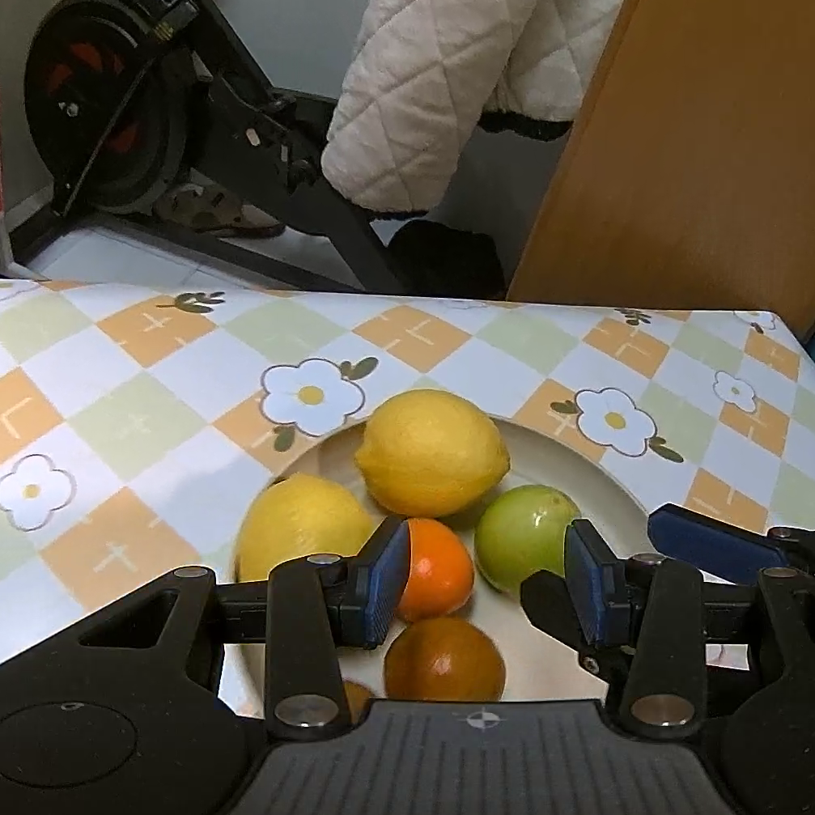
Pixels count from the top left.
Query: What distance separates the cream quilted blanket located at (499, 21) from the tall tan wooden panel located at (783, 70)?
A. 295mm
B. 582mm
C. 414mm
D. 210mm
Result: A
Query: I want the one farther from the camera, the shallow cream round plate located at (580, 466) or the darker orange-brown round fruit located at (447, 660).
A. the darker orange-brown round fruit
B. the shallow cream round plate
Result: B
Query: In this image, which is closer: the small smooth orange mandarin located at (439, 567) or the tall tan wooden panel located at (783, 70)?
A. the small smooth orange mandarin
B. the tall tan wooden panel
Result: A
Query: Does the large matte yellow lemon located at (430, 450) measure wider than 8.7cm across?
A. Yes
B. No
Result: B
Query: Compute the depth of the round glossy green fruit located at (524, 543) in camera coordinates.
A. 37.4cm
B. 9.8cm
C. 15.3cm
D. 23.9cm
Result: D
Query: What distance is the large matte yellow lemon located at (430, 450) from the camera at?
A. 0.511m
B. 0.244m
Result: B
